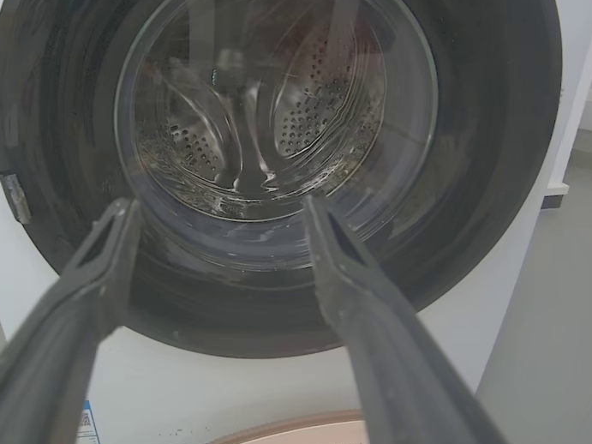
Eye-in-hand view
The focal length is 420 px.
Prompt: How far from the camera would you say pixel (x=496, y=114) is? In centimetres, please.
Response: 39.9 centimetres

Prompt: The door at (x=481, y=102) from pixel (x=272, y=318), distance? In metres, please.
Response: 0.293 metres

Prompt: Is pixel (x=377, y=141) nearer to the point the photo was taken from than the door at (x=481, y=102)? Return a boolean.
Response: false

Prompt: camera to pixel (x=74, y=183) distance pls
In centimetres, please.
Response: 35.2 centimetres

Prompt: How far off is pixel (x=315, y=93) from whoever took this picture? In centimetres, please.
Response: 43.7 centimetres

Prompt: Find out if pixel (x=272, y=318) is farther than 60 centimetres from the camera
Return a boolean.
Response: false

